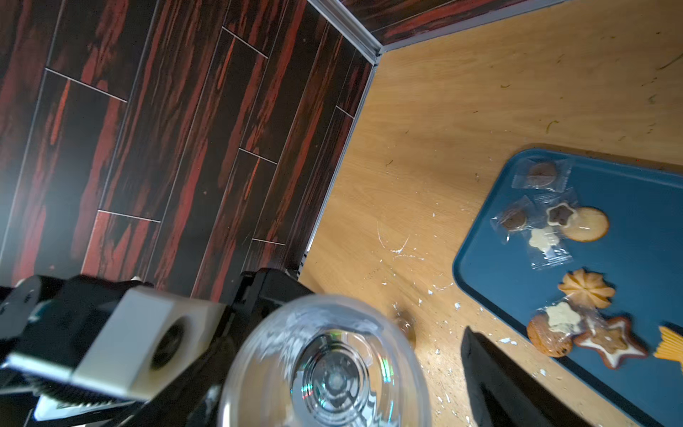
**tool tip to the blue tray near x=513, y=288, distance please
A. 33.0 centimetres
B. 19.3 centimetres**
A

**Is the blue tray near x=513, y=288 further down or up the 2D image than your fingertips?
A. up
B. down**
A

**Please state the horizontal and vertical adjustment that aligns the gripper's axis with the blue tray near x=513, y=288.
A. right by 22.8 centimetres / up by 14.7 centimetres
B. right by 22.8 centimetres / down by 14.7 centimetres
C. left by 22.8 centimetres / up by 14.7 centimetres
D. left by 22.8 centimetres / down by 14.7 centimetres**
B

